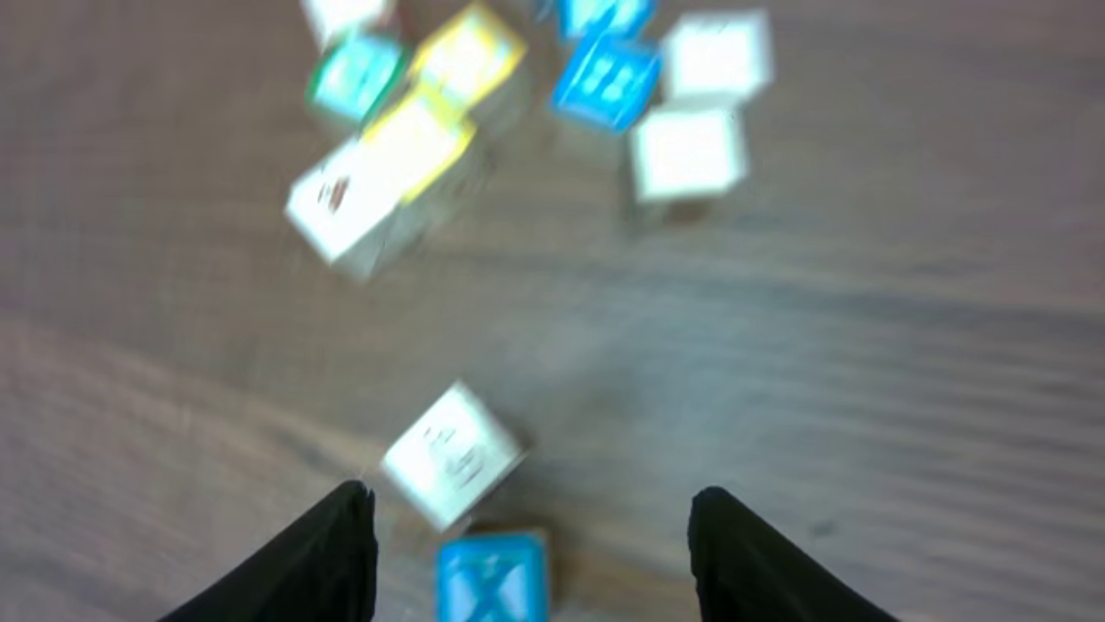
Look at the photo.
I'd like to know the width of the white picture cube at <451, 458>.
Answer:
about 0.034 m
From this photo, how wide is the blue-faced cube at <612, 75>?
Answer:
about 0.031 m
